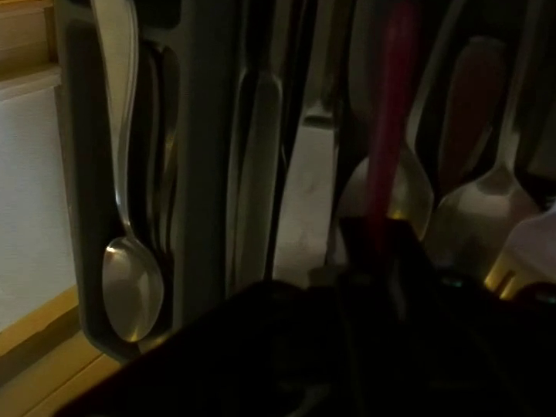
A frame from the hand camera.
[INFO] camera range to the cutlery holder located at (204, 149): 9.1 inches
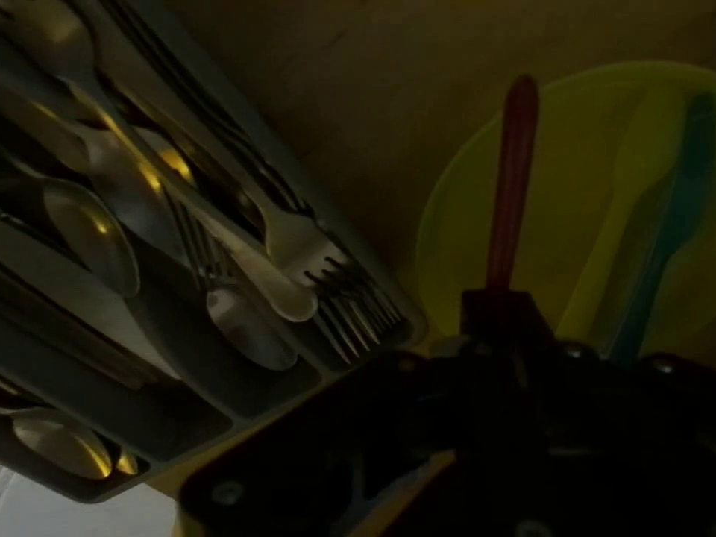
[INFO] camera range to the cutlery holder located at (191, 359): 11.6 inches
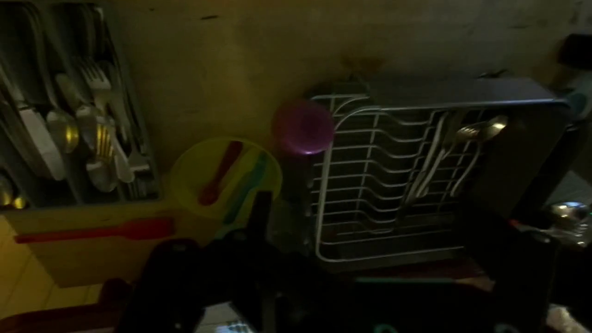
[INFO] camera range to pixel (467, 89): 19.1 inches
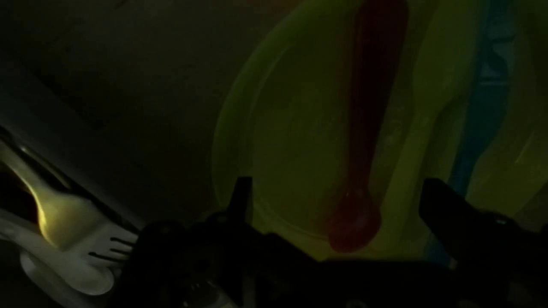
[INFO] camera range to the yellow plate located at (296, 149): 6.6 inches
